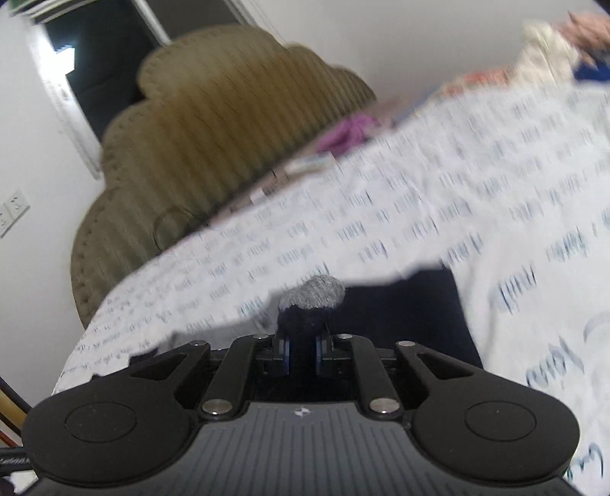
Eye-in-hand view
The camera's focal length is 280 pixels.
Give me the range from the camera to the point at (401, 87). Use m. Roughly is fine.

1.67 metres.

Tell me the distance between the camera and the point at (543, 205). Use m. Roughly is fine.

0.19 metres.

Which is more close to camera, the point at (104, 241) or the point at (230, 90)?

The point at (104, 241).

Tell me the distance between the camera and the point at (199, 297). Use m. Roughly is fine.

0.41 metres.

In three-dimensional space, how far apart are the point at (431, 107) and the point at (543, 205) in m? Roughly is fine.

0.51 metres.

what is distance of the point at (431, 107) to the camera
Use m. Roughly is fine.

0.58 metres.

